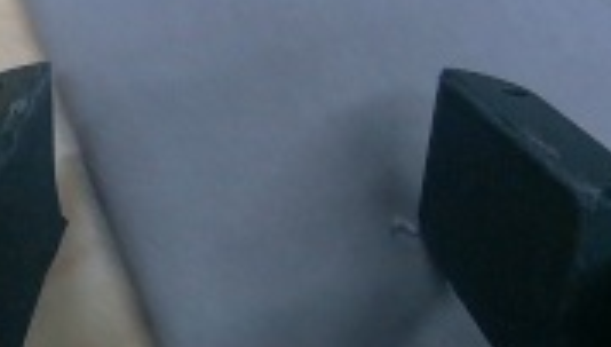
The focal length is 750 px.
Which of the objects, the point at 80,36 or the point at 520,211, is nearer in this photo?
the point at 520,211

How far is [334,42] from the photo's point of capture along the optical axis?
117mm

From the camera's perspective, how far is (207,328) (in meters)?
0.10

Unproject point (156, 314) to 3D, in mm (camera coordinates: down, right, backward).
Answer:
(19, -21, -102)

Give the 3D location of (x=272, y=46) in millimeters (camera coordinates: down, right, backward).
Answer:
(-21, -6, -121)

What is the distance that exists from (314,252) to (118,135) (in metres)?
0.03

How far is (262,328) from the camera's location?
104 mm

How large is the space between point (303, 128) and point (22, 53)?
4.6 centimetres

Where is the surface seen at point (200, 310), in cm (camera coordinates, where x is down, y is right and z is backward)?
(1.9, -1.5, -10.4)

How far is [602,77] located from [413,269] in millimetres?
44

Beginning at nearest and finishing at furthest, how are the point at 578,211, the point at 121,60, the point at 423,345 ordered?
the point at 578,211 → the point at 423,345 → the point at 121,60

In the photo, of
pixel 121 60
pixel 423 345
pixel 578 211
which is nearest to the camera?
pixel 578 211

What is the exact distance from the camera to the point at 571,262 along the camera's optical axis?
7.3cm

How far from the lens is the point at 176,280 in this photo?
0.10 meters

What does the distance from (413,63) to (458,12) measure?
1.4cm

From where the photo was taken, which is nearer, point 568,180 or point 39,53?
point 568,180

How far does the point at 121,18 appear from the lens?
11.8 cm

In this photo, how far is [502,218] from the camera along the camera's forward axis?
8.3 cm

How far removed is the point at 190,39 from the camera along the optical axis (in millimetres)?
119

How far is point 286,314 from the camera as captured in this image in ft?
0.35

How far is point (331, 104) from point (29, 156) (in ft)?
0.17

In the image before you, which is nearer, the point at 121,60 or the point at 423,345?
the point at 423,345
